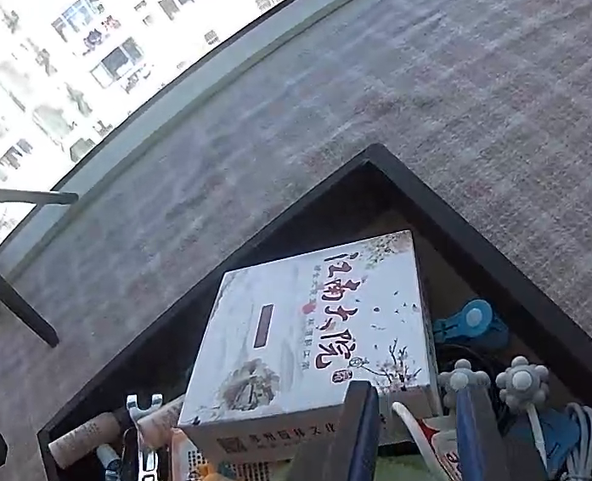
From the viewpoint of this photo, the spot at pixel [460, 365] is 0.223 meters away.
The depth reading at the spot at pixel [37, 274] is 0.526 meters.
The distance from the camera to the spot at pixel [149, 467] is 0.280 meters.
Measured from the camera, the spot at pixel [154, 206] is 0.481 meters away.
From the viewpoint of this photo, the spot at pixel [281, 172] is 0.425 meters away.
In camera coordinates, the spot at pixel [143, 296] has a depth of 0.424 meters.
